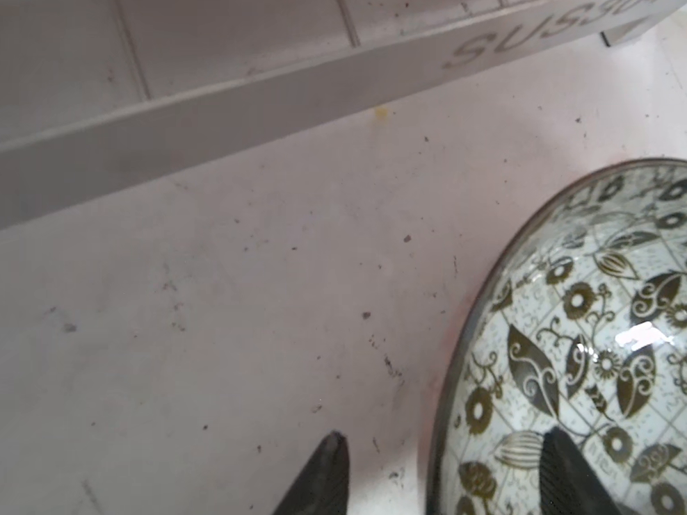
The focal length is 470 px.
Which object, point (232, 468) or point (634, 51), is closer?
point (232, 468)

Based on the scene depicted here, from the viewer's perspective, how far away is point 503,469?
125 millimetres

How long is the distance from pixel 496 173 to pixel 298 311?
71 millimetres

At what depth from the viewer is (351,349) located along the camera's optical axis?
0.432 feet

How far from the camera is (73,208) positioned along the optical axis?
0.12 metres

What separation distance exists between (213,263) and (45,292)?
0.03m

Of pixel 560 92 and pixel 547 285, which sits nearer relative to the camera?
pixel 547 285

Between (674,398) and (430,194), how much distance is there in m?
0.09

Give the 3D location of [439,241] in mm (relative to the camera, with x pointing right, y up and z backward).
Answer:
(29, 5, -137)

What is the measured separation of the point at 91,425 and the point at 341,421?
54mm

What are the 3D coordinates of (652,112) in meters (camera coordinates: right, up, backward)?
(0.118, 0.051, -0.154)

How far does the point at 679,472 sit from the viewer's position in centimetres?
12.5

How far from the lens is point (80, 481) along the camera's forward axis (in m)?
0.12

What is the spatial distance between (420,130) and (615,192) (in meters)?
0.06

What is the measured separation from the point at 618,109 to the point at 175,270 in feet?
0.50

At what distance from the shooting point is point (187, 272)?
0.13 metres

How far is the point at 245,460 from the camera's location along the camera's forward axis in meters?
0.13

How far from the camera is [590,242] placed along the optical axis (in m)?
0.12

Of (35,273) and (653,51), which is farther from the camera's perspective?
(653,51)

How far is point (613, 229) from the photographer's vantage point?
0.11 m

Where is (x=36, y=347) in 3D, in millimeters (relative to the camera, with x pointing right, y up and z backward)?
(-63, -17, -121)
